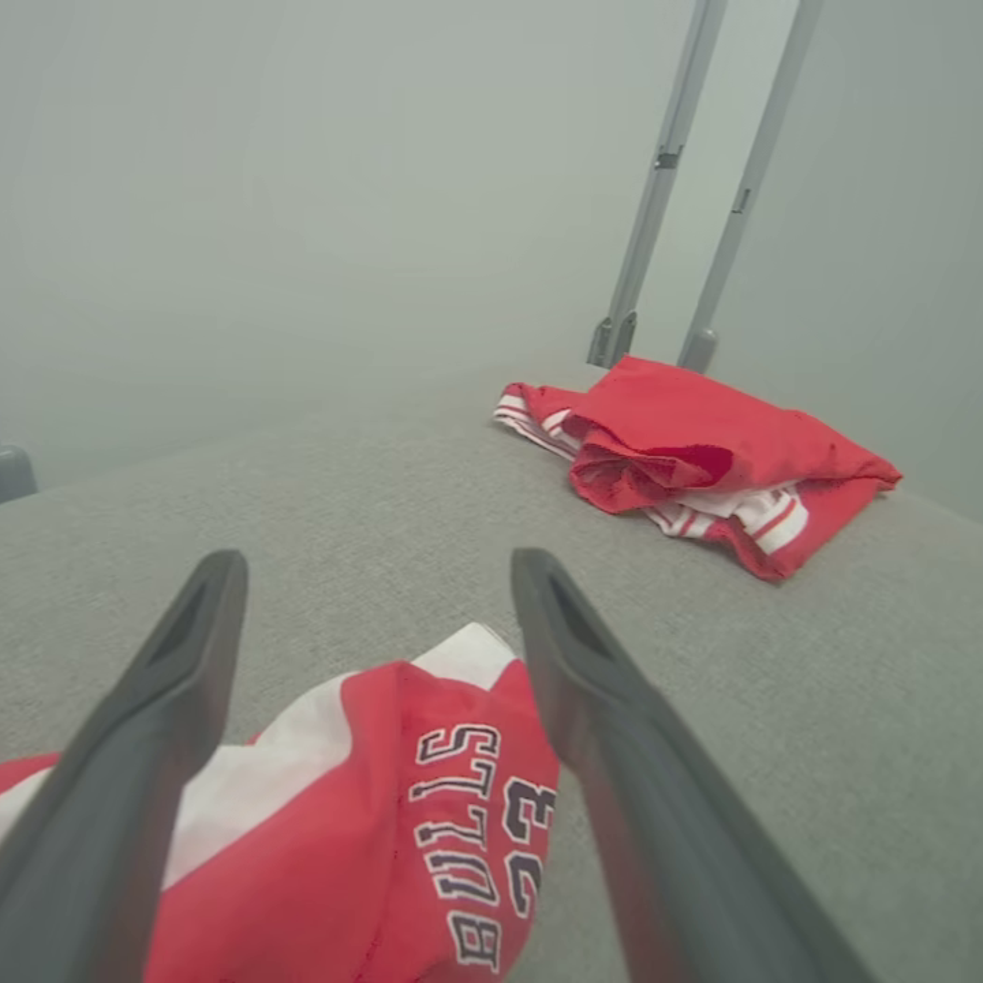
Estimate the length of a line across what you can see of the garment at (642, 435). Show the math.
True size ≈ 20.9 cm
Edges: (517, 382), (845, 522)
Size in the image = √((845 − 517)² + (522 − 382)²) = 357 px
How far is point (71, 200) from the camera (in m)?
0.55
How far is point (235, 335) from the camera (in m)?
0.71
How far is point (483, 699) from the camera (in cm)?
19.6
